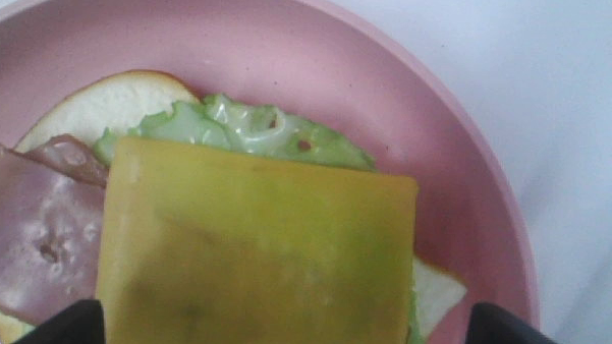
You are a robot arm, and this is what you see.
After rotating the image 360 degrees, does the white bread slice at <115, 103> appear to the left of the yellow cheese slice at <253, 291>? Yes
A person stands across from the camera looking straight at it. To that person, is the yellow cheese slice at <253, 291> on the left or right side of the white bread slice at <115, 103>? Left
